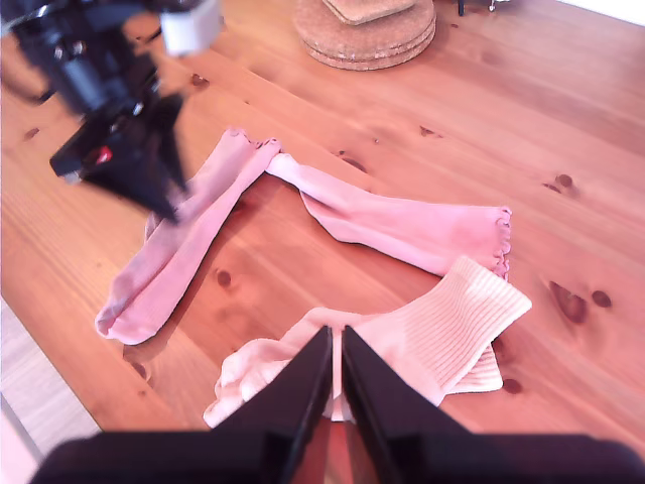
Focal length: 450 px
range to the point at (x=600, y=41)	22.3 inches.
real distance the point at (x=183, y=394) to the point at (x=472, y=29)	21.9 inches.
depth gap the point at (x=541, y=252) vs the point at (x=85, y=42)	4.8 inches.
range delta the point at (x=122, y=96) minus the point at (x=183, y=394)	-2.0 inches.
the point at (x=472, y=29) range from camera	23.7 inches.
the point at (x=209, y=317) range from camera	14.9 inches.
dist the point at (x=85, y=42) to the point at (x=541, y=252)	14.6 inches.
